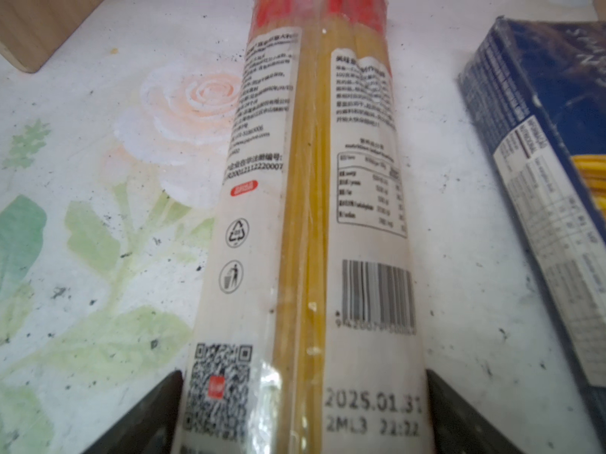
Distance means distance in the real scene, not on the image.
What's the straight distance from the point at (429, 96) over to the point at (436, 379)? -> Approx. 14.8 cm.
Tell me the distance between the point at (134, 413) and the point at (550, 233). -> Approx. 15.6 cm.
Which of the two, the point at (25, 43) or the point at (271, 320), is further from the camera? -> The point at (25, 43).
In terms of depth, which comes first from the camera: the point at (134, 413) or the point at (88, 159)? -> The point at (134, 413).
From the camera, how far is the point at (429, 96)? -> Approx. 16.1 cm.
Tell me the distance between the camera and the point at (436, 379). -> Approx. 8.2 cm.
